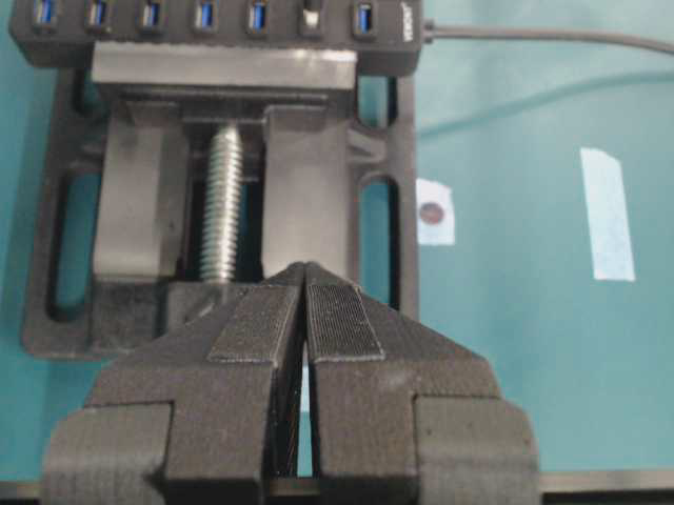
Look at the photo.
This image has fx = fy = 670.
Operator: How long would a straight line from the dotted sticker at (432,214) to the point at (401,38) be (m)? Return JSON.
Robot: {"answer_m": 0.079}
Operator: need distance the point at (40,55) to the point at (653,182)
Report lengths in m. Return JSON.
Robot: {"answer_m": 0.271}
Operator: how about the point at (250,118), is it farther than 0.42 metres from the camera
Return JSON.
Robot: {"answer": false}
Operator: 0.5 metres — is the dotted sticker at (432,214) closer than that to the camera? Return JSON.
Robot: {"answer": true}
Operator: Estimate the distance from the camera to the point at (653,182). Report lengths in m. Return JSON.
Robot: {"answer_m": 0.306}
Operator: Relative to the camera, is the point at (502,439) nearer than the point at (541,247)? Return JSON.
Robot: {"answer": true}
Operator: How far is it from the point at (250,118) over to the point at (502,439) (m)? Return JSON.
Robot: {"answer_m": 0.201}
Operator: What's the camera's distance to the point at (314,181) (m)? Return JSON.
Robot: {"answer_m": 0.272}
